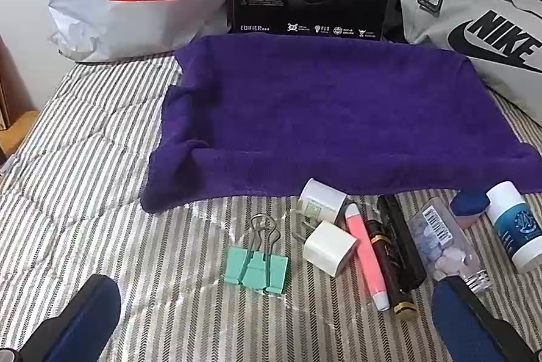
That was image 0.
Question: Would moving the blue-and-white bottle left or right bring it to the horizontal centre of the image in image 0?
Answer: left

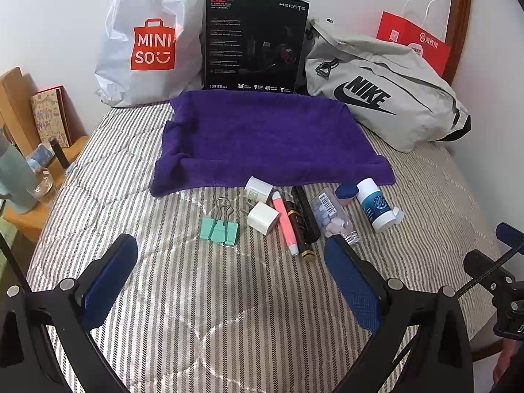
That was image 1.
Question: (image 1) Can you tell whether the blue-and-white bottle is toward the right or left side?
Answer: right

